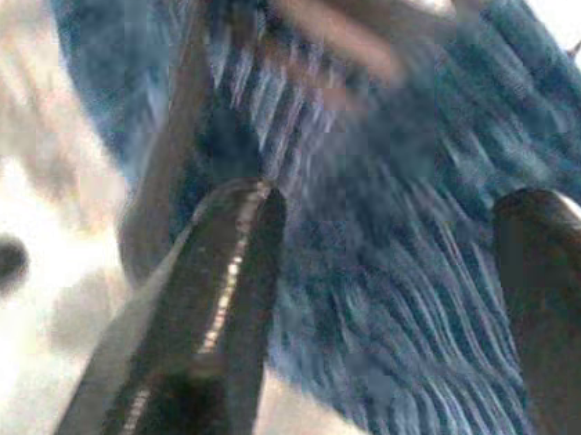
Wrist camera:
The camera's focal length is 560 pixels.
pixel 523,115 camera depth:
10 centimetres
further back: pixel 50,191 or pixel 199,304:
pixel 50,191
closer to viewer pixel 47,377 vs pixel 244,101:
pixel 244,101
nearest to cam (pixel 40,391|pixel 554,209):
pixel 554,209
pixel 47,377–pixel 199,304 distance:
77 centimetres
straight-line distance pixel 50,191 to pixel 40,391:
28 centimetres
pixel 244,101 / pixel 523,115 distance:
8 centimetres
